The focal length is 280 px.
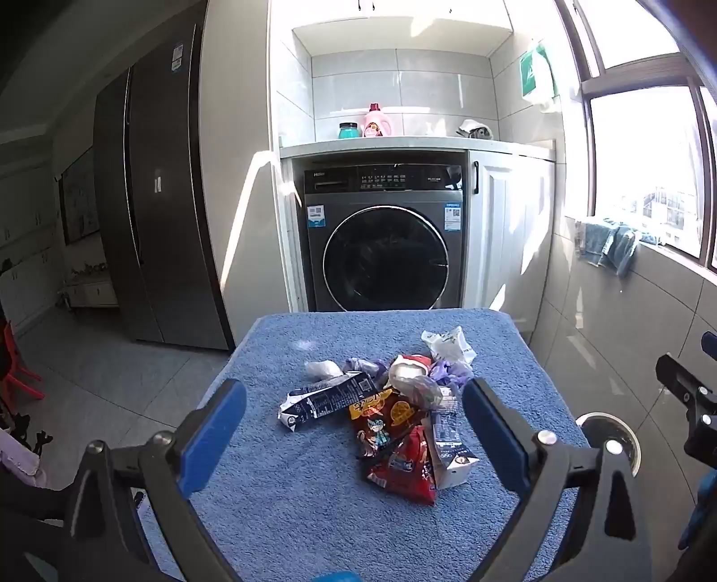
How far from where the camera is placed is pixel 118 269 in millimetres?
1202

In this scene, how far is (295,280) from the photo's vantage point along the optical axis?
1119 millimetres

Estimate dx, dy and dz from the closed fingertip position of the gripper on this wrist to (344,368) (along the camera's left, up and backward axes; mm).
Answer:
(17, -75, -313)

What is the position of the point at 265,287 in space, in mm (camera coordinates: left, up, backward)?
(358, 56, -1063)

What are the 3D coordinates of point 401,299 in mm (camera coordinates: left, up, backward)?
(-182, 9, -1071)

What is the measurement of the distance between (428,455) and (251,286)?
38.88 inches

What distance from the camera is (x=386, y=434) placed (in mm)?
281

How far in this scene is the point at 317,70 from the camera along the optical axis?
122.7 cm

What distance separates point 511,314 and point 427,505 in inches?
43.26

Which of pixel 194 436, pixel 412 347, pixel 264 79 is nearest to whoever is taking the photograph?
pixel 194 436

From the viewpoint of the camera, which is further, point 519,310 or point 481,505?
point 519,310

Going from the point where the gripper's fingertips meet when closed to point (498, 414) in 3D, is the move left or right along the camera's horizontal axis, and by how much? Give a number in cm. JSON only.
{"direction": "right", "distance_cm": 5.0}

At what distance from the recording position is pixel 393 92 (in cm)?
125.5

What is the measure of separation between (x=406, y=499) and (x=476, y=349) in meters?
0.32

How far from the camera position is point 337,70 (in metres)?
1.22

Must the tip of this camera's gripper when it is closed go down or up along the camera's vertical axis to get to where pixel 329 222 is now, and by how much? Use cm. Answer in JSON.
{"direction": "up", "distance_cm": 33.1}

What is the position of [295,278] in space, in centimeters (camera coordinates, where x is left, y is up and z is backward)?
(24.7, 9.7, -111.6)

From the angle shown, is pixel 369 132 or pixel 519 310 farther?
pixel 369 132

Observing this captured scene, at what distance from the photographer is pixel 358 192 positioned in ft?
3.06

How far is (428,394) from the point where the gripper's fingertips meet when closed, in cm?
18.1

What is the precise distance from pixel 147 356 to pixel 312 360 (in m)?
1.52

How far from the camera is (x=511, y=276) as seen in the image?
1.03m

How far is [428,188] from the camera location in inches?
35.61

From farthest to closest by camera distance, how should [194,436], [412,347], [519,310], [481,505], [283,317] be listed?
1. [519,310]
2. [283,317]
3. [412,347]
4. [481,505]
5. [194,436]

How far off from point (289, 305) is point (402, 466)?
3.017 ft

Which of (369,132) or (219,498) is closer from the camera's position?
(219,498)

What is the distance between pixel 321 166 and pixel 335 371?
2.704 feet
